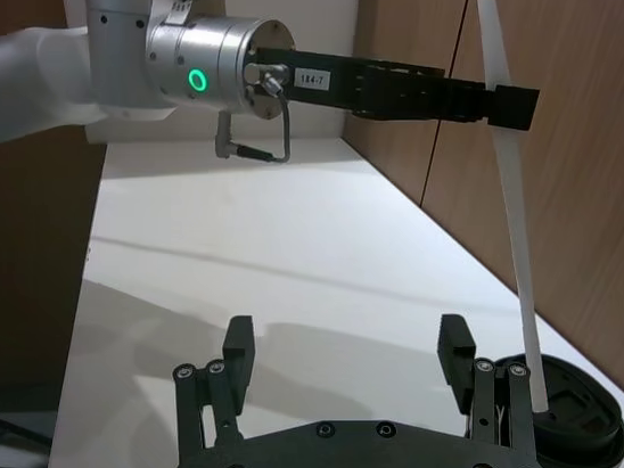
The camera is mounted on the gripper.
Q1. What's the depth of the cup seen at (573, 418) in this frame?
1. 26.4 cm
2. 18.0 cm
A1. 1. 26.4 cm

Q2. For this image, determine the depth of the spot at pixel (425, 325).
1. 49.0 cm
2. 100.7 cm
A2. 1. 49.0 cm

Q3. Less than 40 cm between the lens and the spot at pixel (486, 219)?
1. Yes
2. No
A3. 2. No

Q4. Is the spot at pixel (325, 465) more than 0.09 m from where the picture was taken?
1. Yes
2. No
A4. 1. Yes

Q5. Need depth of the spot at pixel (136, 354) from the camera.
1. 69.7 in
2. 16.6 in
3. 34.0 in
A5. 2. 16.6 in

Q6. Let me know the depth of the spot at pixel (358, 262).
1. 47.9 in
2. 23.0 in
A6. 2. 23.0 in

